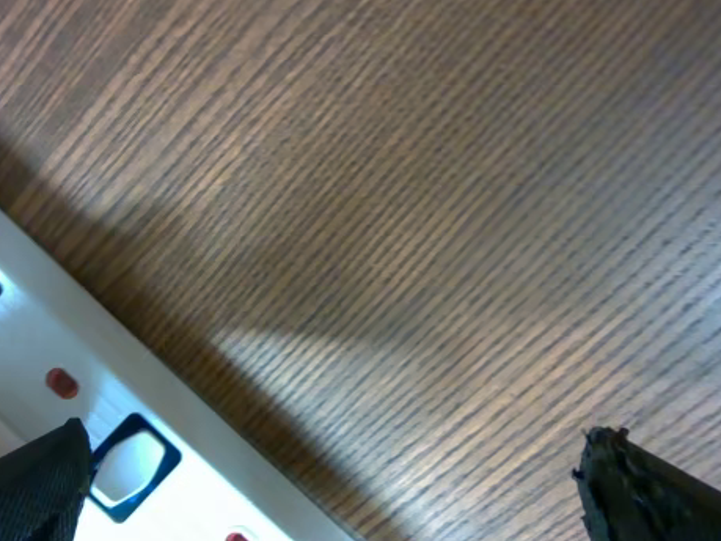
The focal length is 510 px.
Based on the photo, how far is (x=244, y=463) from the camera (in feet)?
0.40

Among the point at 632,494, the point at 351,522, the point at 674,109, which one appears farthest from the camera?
the point at 351,522

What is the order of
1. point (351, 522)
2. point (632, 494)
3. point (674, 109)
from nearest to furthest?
1. point (632, 494)
2. point (674, 109)
3. point (351, 522)

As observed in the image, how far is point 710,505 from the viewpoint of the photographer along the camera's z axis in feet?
0.22

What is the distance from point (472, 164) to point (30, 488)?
0.336 feet

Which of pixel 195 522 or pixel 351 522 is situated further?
pixel 351 522

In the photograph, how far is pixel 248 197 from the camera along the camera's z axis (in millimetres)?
120

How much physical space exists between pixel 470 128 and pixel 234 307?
0.228 feet

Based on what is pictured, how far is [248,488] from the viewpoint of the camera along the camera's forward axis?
11.7 centimetres

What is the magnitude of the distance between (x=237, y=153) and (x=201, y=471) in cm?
7.3

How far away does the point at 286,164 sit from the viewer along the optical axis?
0.12 m

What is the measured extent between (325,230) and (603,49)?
0.07 m

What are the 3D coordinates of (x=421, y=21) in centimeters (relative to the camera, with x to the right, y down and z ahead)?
(1.3, -5.4, 11.1)

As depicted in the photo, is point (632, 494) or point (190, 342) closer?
point (632, 494)

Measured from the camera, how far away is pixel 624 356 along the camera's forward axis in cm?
12.0

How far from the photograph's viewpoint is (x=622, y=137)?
0.11 m

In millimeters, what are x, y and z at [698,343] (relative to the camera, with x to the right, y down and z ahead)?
(76, 17, 118)

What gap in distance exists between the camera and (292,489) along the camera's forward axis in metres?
0.13

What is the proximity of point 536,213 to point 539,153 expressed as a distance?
1.3cm

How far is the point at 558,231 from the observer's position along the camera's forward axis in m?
0.12

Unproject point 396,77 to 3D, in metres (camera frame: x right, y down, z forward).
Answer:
(0.008, -0.043, 0.113)

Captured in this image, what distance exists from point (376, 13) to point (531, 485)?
4.61 inches

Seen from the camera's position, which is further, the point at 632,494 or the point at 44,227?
the point at 44,227
